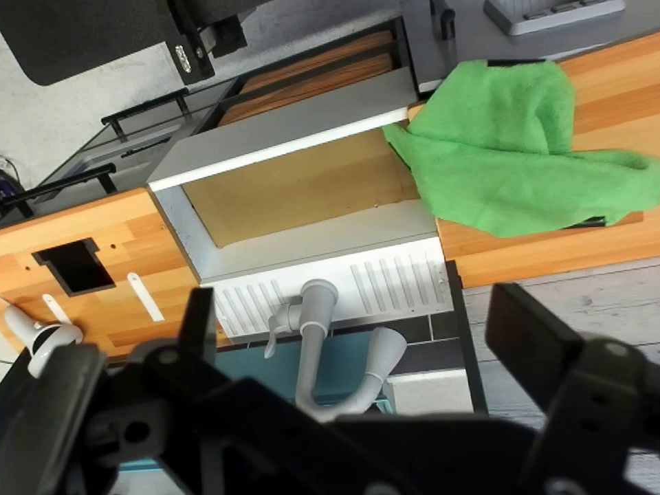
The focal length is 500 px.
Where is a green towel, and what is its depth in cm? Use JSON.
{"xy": [505, 183], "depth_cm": 53.3}
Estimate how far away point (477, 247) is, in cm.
60.8
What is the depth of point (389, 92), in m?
0.60
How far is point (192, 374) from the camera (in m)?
0.11
